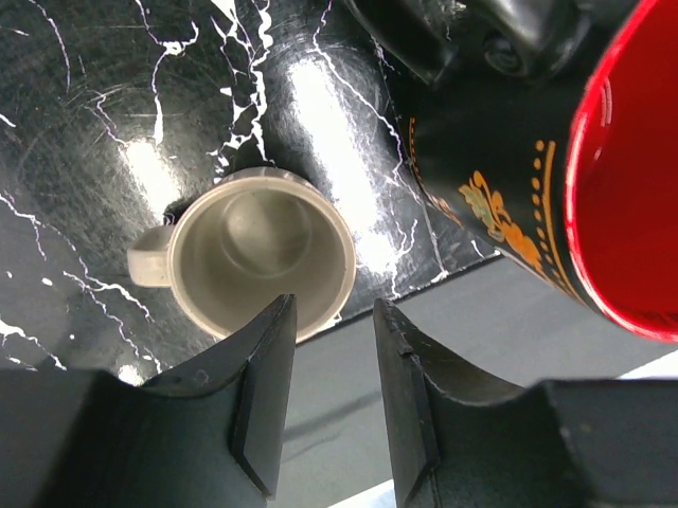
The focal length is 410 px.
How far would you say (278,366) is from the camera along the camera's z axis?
113 mm

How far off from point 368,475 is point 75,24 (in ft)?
0.91

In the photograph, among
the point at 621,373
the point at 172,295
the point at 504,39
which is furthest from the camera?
the point at 621,373

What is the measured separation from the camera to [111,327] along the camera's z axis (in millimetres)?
202

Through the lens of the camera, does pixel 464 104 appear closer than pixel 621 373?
Yes

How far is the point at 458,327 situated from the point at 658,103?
0.14 metres

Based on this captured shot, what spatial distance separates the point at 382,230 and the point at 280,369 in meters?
0.11

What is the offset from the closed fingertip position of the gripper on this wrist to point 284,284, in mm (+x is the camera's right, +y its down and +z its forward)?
(-24, -7, 39)

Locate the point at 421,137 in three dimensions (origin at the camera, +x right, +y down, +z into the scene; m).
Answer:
(0.034, -0.052, 0.176)

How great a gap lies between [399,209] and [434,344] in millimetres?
115

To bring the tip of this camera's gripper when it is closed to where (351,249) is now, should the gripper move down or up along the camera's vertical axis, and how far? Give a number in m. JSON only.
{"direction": "up", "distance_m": 0.022}

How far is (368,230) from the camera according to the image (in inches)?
8.17

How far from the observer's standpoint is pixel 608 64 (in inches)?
3.32

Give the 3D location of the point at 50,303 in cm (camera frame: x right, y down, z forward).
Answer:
(-13.7, 2.1, 19.3)

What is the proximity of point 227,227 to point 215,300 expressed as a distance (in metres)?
0.04

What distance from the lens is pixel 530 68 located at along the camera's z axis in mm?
97

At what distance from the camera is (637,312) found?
0.371ft

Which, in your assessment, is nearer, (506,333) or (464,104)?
(464,104)

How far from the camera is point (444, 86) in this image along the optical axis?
15.5cm

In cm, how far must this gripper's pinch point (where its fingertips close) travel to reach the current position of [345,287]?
1.2

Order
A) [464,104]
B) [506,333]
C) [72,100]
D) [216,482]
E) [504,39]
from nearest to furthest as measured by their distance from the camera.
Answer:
[216,482]
[504,39]
[464,104]
[72,100]
[506,333]

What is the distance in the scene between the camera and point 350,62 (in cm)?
17.9

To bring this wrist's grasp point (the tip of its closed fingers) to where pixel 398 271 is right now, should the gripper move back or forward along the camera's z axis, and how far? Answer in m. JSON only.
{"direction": "forward", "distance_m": 0.069}

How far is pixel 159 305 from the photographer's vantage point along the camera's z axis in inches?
7.95

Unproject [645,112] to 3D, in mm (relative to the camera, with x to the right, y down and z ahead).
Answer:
(114, -54, 153)

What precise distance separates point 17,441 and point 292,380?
20.4cm

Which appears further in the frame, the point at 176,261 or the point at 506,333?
the point at 506,333
